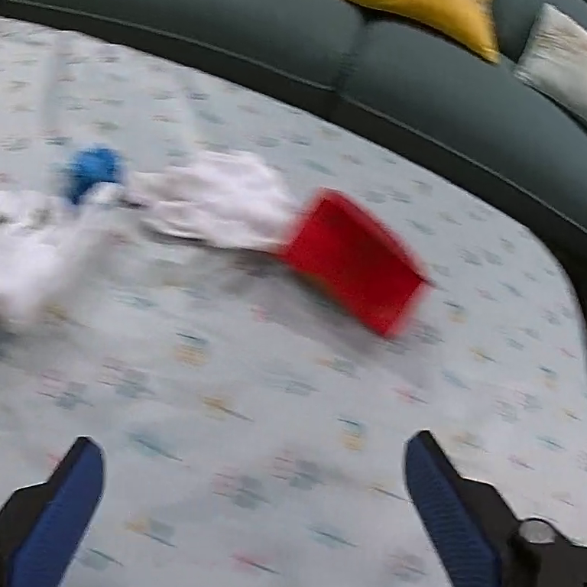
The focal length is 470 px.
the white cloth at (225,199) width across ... 0.107 m
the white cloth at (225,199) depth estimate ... 0.286 m
